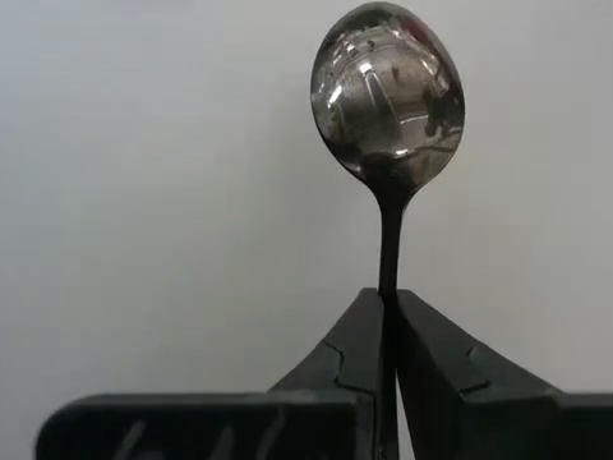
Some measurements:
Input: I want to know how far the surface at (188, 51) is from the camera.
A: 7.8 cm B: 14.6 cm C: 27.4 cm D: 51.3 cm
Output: B: 14.6 cm
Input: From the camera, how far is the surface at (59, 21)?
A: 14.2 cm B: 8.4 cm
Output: A: 14.2 cm
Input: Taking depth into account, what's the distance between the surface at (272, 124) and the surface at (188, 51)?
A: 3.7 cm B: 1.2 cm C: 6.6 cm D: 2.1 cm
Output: A: 3.7 cm
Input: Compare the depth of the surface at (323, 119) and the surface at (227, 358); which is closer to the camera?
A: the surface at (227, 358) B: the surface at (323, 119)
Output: B: the surface at (323, 119)
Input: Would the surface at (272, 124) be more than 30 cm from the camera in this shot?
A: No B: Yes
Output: A: No
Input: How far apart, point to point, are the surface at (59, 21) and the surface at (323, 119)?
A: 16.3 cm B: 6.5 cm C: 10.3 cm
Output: C: 10.3 cm
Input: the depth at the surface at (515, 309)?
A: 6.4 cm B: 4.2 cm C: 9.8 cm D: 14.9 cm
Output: D: 14.9 cm
